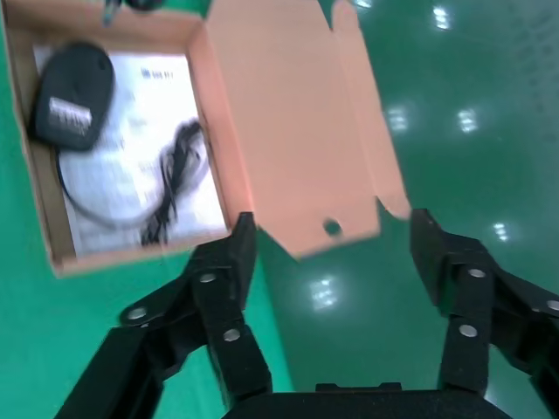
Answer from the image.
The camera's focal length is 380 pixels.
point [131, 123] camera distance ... 42 centimetres
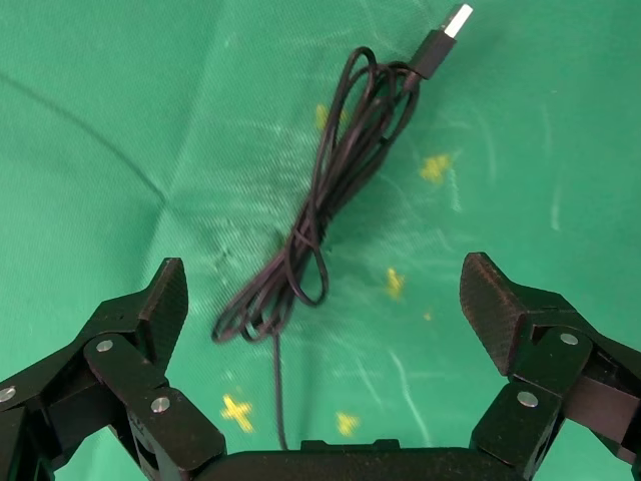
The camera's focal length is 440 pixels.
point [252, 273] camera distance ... 21 centimetres
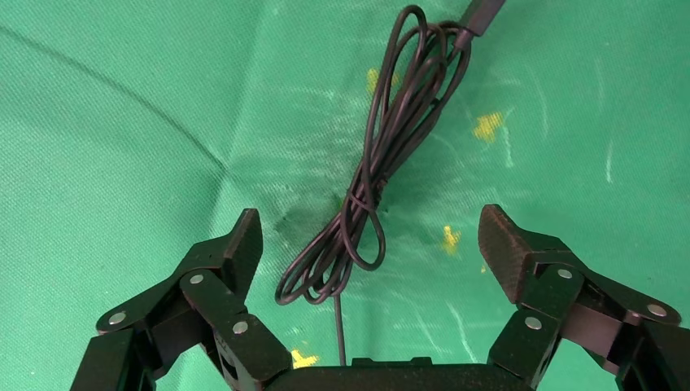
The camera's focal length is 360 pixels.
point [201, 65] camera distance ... 16 centimetres
